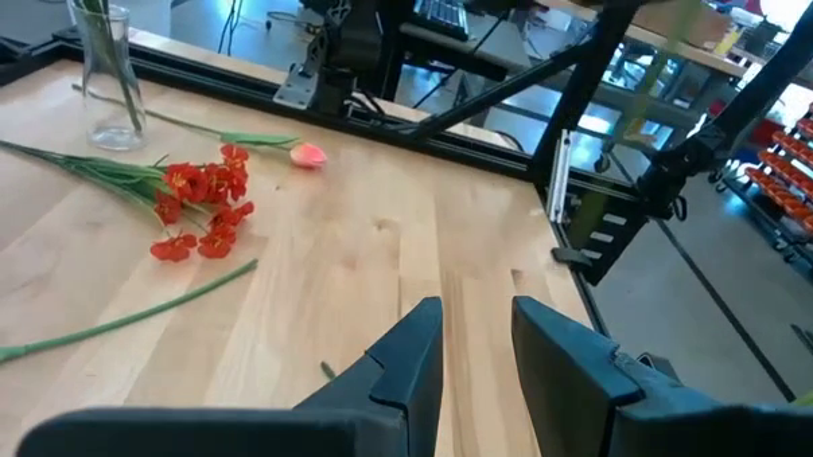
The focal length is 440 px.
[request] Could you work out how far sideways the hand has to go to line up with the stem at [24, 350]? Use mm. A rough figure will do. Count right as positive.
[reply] -293
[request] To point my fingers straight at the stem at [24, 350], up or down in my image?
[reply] down
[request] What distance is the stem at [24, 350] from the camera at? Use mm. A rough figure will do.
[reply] 298
